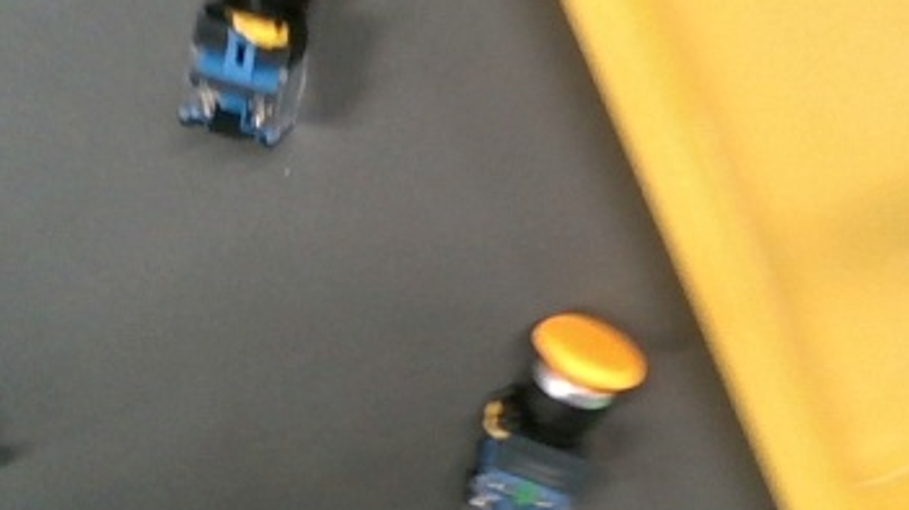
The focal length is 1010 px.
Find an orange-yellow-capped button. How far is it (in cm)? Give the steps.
Location: (589, 350)
Endpoints: (537, 327), (644, 380)
Size in pixels = √((644 - 537)² + (380 - 327)²) = 119 px
Physical size ≈ 4.1 cm
Depth = focal length × physical size / size in pixels = 1010 × 4.1 / 119 = 34.8 cm
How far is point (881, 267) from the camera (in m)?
0.359
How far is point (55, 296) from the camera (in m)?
0.353
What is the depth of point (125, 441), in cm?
37.2
